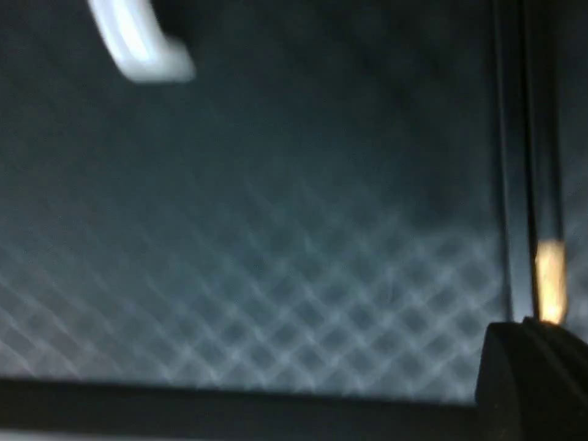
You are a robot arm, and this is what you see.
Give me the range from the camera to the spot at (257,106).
~14.3 cm
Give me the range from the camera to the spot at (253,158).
~14.8 cm
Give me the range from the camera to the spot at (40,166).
~15.5 cm
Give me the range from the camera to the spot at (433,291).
~15.9 cm
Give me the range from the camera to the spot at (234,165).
~15.0 cm
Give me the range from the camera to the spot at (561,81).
~13.4 cm
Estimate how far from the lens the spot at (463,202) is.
~14.8 cm
